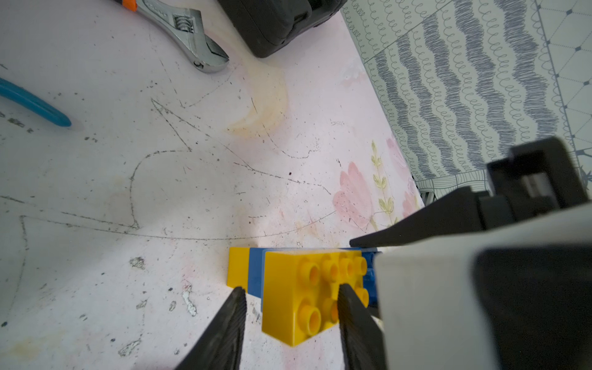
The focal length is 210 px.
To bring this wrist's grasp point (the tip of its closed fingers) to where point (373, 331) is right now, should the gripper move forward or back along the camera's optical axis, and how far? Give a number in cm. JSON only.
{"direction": "back", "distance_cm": 2.8}

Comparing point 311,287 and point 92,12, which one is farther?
point 92,12

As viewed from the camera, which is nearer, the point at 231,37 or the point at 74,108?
the point at 74,108

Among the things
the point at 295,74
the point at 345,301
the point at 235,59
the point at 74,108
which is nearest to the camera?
the point at 345,301

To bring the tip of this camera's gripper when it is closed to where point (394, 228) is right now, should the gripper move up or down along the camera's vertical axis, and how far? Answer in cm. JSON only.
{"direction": "up", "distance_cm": 2.4}

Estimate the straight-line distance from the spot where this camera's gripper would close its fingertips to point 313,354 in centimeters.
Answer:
19.1

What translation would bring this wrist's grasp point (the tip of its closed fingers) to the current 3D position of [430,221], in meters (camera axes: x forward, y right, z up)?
(0.008, 0.069, 0.031)

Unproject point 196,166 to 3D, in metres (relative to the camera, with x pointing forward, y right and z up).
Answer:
(0.190, -0.087, 0.011)

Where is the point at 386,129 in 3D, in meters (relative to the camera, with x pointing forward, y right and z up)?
(0.486, 0.222, 0.112)

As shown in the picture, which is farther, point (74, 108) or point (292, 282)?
point (74, 108)

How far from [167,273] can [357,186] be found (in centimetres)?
29.3

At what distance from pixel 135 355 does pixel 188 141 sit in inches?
6.02

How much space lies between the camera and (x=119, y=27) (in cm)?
17.2

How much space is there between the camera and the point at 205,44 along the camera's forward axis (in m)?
0.206

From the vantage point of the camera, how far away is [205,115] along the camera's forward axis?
0.673 feet

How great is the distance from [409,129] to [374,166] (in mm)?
248

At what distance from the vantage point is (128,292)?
144mm

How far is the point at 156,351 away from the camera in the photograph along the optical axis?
0.147 m

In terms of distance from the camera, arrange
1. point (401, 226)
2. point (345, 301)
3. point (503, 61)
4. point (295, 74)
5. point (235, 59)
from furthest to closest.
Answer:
1. point (503, 61)
2. point (295, 74)
3. point (235, 59)
4. point (401, 226)
5. point (345, 301)

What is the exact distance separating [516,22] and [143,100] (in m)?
0.600

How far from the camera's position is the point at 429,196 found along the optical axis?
1.995 ft

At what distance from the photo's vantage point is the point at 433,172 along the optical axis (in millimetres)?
587

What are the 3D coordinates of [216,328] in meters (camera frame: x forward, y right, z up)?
(0.069, -0.025, -0.047)

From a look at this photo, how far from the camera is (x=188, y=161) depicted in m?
0.186

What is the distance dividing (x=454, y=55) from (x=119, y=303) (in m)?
0.642

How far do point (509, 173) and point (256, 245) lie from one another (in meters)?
0.192

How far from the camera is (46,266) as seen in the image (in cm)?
12.3
